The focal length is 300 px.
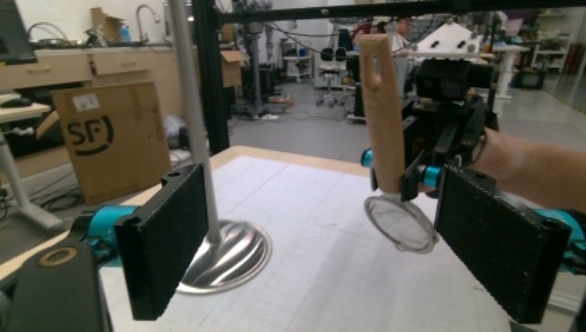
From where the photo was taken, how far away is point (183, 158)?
7.836ft

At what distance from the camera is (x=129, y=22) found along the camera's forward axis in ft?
9.85

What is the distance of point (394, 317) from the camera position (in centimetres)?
30.1

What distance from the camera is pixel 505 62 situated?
4411 mm

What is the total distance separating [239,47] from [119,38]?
127.5 cm

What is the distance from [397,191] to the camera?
8.84 inches

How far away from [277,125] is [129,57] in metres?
1.52

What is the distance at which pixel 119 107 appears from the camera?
171.1 cm

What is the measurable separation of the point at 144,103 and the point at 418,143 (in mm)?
1848

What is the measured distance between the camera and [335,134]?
294.9cm

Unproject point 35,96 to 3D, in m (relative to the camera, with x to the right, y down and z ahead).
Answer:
(-1.841, -0.497, 2.122)

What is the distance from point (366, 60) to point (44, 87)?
2.76m

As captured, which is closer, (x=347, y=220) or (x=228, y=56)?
(x=347, y=220)

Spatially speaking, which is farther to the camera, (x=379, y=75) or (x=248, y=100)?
(x=248, y=100)

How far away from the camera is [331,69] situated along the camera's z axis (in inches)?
157.13

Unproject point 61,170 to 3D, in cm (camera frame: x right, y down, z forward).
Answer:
(-175.7, 3.8, 225.4)

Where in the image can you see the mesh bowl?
(401, 223)

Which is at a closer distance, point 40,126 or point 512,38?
point 40,126
